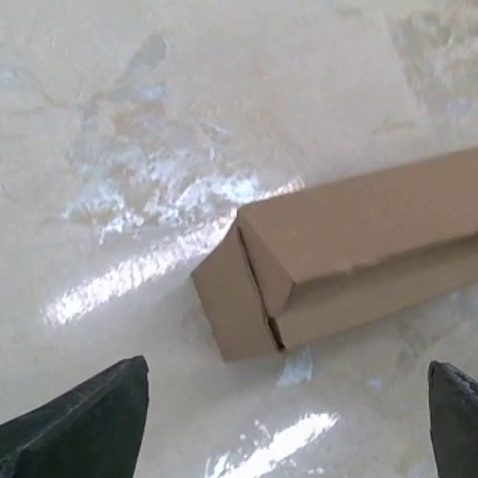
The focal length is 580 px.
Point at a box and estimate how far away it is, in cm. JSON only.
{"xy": [316, 262], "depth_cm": 20.1}
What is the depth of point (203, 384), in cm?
29.5
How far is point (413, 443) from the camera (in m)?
0.332
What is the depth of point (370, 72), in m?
0.365
